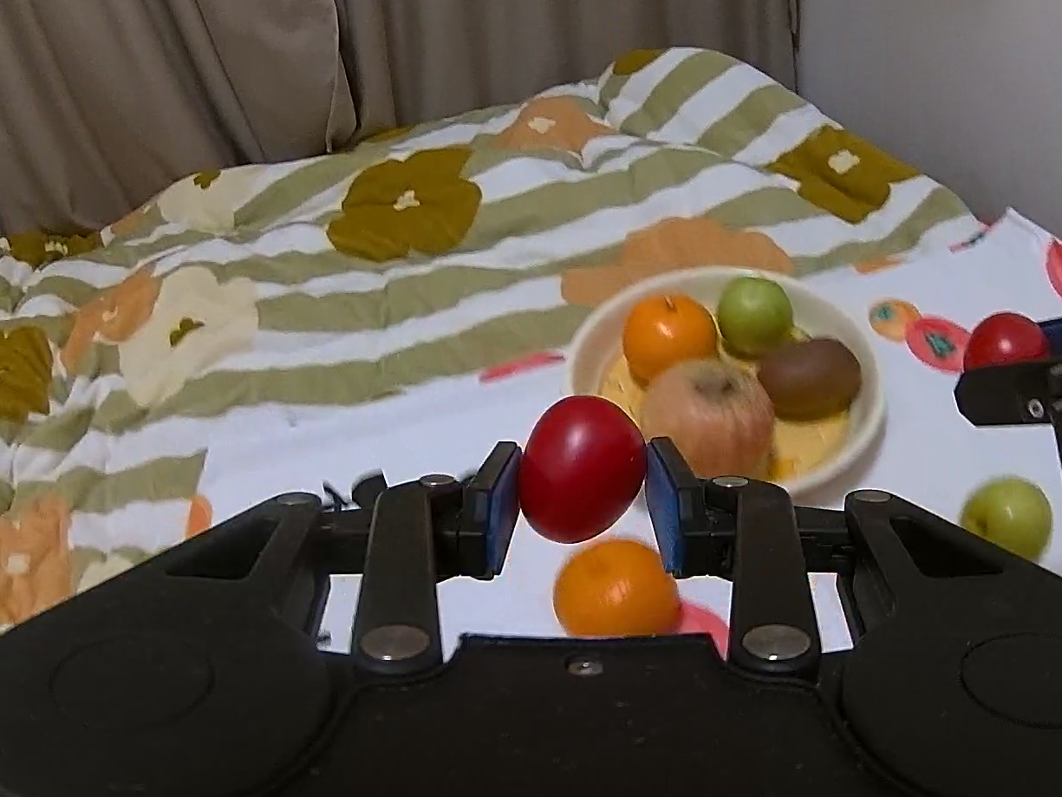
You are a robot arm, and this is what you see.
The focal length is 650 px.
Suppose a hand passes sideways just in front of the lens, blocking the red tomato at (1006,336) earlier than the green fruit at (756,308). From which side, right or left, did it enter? Right
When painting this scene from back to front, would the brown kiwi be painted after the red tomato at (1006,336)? No
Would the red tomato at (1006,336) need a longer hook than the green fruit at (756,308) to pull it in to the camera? No
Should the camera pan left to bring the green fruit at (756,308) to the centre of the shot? No
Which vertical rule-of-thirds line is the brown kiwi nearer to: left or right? Right
